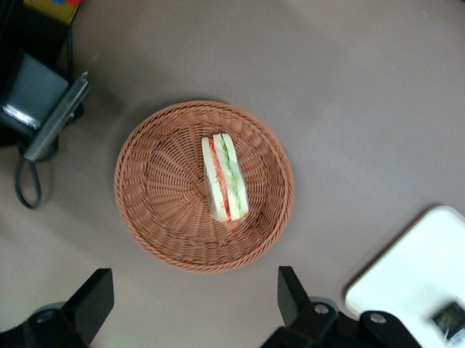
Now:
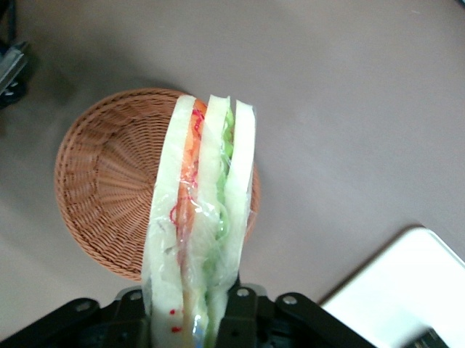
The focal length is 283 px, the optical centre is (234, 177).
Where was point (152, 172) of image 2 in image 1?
[196, 173]
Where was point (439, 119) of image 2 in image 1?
[453, 106]
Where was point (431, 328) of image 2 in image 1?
[457, 298]
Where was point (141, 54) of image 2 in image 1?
[180, 71]
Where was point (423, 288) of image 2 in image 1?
[446, 261]
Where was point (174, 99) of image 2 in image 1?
[216, 109]
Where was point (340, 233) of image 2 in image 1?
[366, 216]
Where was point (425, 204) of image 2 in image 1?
[444, 185]
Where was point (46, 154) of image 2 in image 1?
[101, 164]
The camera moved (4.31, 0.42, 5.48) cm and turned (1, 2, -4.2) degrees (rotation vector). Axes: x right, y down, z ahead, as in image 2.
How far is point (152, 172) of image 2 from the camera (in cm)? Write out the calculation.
In image 1: (196, 173)
Lens distortion: small
Corrected for the turn = (196, 173) rotated by (-1, -2, 4.2) degrees = (186, 175)
Shift in x = 186 - 152 = 34 px
Pixels from centre = 186 - 234 = -48 px
Depth = (focal length * move right - pixels from centre * move ahead) / shift = (283 * 4.31 - (-48) * 5.48) / 34 = (1219.73 - (-263.04)) / 34 = 1482.77 / 34 = 43.6 cm
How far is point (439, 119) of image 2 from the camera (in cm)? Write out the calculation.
In image 1: (453, 106)
Lens distortion: small
Corrected for the turn = (453, 106) rotated by (-1, -2, 4.2) degrees = (441, 128)
Shift in y = 128 - 119 = 9 px, too small to triangulate
Depth by eye ≈ 42.6 cm
